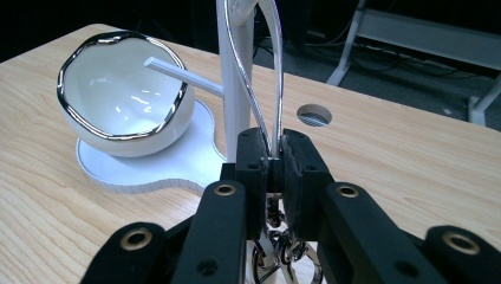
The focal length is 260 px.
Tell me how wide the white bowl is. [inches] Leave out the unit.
5.2
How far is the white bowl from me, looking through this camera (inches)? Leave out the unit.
12.4
